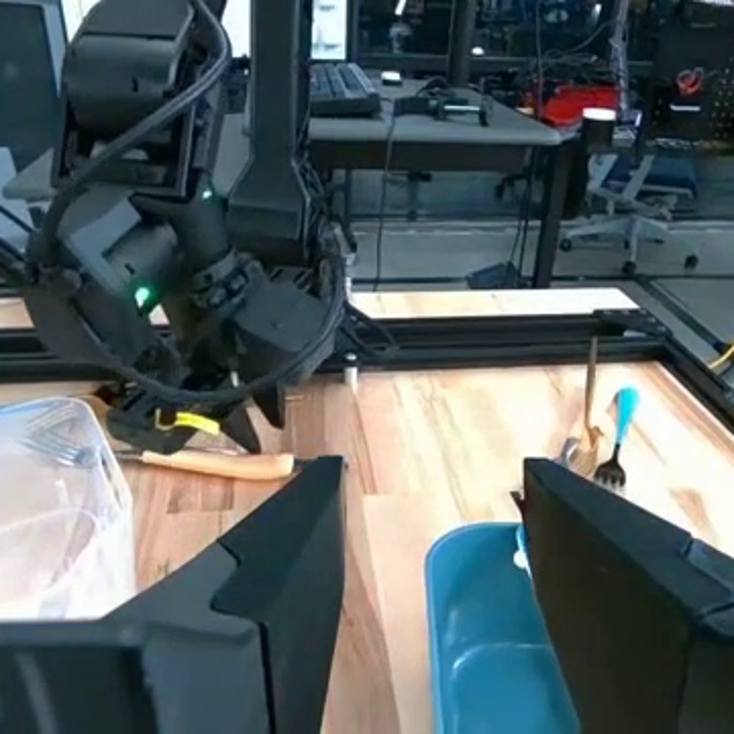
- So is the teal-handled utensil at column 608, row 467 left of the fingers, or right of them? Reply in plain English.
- I'm going with right.
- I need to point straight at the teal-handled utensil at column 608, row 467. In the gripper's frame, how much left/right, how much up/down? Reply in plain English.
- Go 16.1 centimeters to the right and 19.1 centimeters down.
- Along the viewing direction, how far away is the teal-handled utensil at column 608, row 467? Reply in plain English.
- Looks like 49.7 centimeters.
